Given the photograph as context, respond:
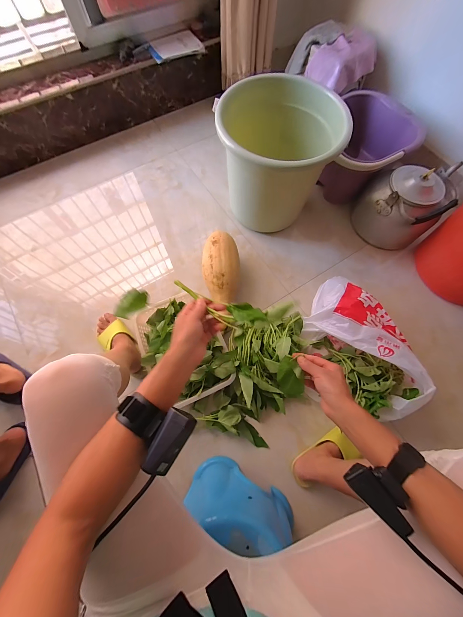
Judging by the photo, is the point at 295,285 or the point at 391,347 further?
the point at 295,285

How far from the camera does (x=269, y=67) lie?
997 mm

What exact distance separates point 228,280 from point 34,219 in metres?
1.998

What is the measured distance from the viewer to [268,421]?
66.3 centimetres

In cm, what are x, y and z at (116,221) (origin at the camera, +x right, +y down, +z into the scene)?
(-111.9, -85.3, 228.8)

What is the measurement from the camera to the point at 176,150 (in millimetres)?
1025

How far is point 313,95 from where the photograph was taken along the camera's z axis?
64.7 cm

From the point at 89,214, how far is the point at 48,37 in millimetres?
1157

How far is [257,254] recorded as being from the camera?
0.841 m

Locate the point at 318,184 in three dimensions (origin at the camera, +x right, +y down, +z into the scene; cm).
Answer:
(33.0, -46.9, 88.9)

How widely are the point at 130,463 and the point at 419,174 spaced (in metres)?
1.002

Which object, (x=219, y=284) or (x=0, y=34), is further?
(x=0, y=34)

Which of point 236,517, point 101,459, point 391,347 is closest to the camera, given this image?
point 101,459

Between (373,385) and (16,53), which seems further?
(16,53)

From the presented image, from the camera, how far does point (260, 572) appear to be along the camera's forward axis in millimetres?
338

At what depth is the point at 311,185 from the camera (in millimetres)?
733

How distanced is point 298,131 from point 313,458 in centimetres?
95.0

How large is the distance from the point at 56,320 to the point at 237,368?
1.976 feet

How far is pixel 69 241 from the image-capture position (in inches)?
87.28

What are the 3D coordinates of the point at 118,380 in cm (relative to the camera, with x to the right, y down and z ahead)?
(-19.6, 12.4, 40.6)

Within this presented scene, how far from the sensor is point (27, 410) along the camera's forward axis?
272 millimetres

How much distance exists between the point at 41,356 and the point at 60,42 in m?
1.575

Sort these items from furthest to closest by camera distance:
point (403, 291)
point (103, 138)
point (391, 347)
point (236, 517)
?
point (103, 138) > point (403, 291) > point (391, 347) > point (236, 517)
